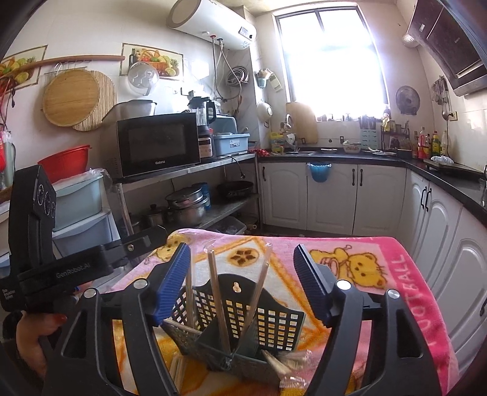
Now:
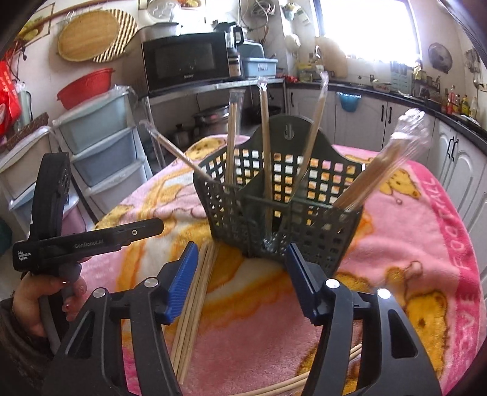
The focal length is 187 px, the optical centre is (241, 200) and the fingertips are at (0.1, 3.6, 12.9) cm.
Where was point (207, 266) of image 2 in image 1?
[178, 377]
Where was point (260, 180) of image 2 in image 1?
[215, 325]
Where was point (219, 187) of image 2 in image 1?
[182, 332]
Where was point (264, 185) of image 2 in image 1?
[219, 330]
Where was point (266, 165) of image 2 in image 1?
[218, 312]
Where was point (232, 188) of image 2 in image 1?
[192, 333]
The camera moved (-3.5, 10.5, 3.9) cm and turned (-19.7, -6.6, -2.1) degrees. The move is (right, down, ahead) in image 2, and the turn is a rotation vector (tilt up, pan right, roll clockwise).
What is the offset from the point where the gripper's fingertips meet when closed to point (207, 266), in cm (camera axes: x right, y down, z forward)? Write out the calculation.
Same point in image 1: (178, 377)
Lens distortion: too large to triangulate
Depth by eye ≈ 22.8 cm
Right of the camera ≈ -4.4 cm
Down from the camera ≈ 8.5 cm
From the fingertips = (right, down, depth) − fingertips = (-4.4, 8.5, 22.8) − (0.1, 3.6, 12.9) = (-4.5, 4.9, 9.9) cm
Would closing now pinch that exact spot? no
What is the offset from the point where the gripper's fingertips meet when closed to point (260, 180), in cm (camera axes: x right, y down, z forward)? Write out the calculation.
Same point in image 1: (215, 325)
Lens distortion: too large to triangulate
Depth by eye ≈ 20.8 cm
Right of the camera = (x − centre x) × depth ÷ focal length = (260 − 241) × 20.8 ÷ 187 = 2.1 cm
Down from the camera = (y − centre y) × depth ÷ focal length = (180 − 200) × 20.8 ÷ 187 = -2.2 cm
From the fingertips = (right, down, depth) − fingertips = (2.1, -2.2, 20.8) − (0.1, 3.6, 12.9) = (2.0, -5.8, 7.9) cm
Would closing now pinch that exact spot? no
